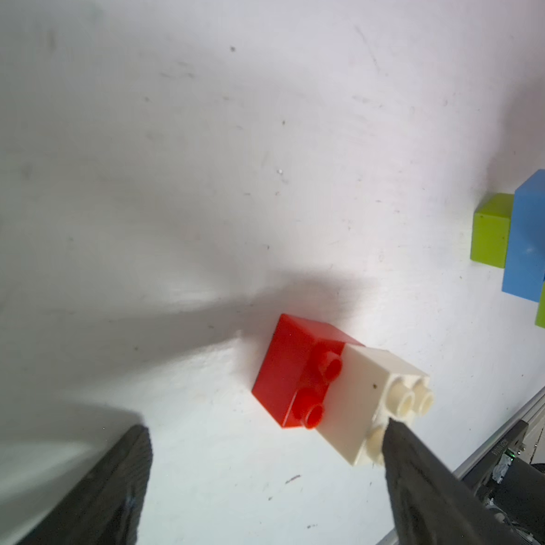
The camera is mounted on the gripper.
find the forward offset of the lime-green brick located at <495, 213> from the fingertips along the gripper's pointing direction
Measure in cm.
10.8 cm.
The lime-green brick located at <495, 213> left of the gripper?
Nope.
